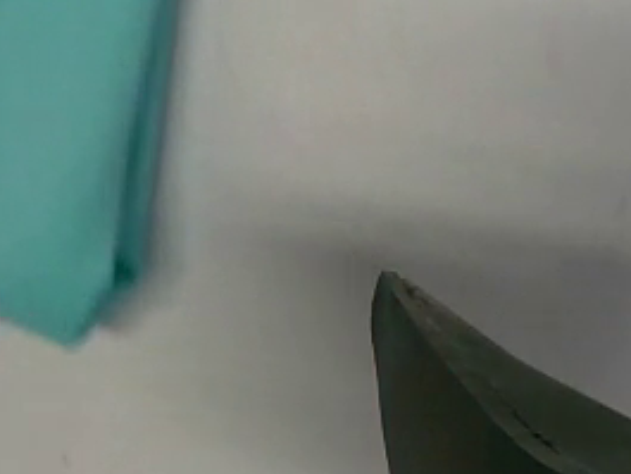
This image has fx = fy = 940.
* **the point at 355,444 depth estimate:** 26.4 cm.
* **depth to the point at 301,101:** 24.0 cm.
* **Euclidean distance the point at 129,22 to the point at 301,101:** 5.1 cm.
